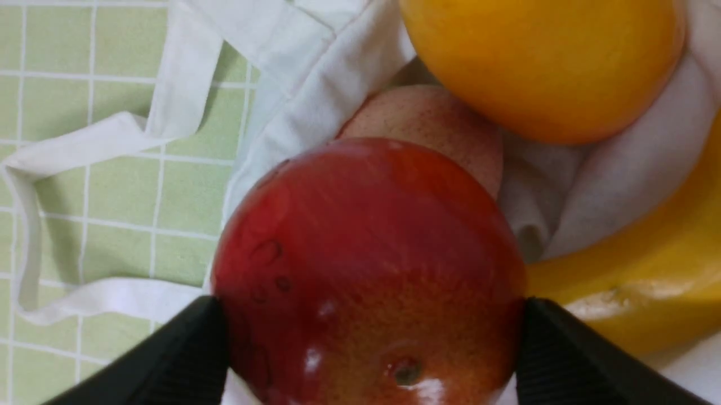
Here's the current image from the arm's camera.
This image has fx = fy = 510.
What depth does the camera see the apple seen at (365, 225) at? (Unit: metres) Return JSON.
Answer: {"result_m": 0.10}
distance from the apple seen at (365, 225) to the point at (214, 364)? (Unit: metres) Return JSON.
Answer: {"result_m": 0.04}
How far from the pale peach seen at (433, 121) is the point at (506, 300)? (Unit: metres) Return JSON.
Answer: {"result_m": 0.08}
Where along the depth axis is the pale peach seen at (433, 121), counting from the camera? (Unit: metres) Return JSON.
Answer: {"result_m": 0.17}
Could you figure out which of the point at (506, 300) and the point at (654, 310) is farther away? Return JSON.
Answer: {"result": "point at (654, 310)"}
